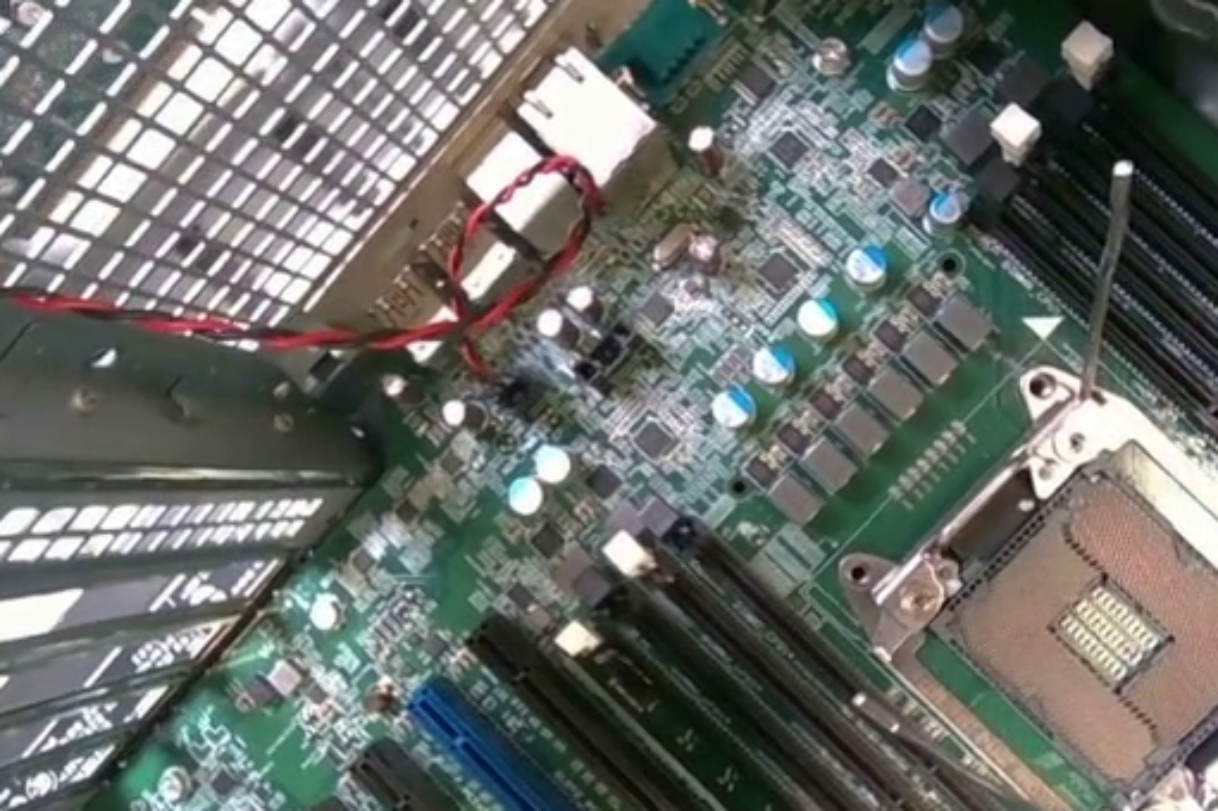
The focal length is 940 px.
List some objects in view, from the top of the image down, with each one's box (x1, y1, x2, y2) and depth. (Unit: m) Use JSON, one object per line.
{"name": "blue silver capacitor", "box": [922, 0, 968, 57], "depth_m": 0.194}
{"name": "blue silver capacitor", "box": [887, 36, 934, 93], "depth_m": 0.195}
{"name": "blue silver capacitor", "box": [925, 188, 968, 236], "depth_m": 0.195}
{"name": "blue silver capacitor", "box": [844, 243, 889, 293], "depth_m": 0.197}
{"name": "blue silver capacitor", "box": [751, 343, 796, 389], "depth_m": 0.200}
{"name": "blue silver capacitor", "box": [713, 384, 758, 429], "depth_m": 0.201}

